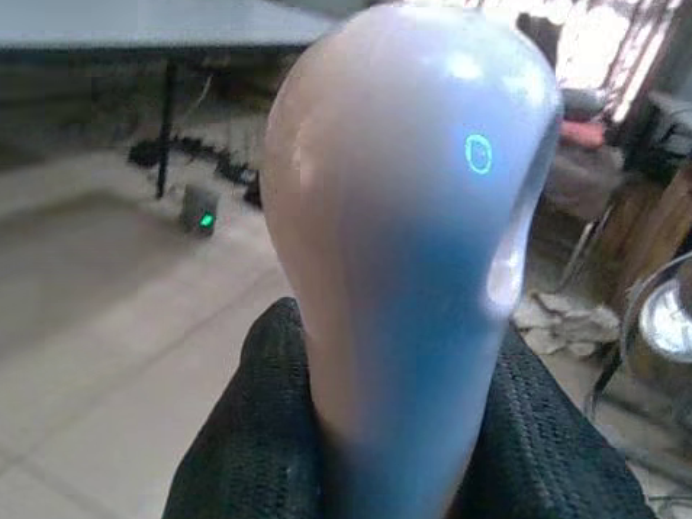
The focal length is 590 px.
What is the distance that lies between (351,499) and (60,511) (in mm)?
931

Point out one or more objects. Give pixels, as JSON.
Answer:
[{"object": "broom handle", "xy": [404, 273]}]

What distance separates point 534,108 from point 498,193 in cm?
1.1

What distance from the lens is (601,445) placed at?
6.3 cm

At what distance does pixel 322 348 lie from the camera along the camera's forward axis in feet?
0.192

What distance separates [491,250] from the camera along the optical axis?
0.057 metres

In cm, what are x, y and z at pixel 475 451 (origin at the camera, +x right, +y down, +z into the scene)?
(1.4, 2.1, 6.5)

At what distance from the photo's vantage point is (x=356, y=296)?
56mm

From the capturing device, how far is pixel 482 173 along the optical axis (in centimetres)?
5.7

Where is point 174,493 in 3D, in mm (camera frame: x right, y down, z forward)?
(-18, 24, 60)

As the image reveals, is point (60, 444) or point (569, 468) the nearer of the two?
point (569, 468)

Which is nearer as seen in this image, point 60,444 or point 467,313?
point 467,313

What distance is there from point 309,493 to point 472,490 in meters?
0.019

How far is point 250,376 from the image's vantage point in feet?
0.223

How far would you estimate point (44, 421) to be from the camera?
94.0cm

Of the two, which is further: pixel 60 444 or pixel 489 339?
pixel 60 444

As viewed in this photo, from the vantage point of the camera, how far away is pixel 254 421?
0.062 m
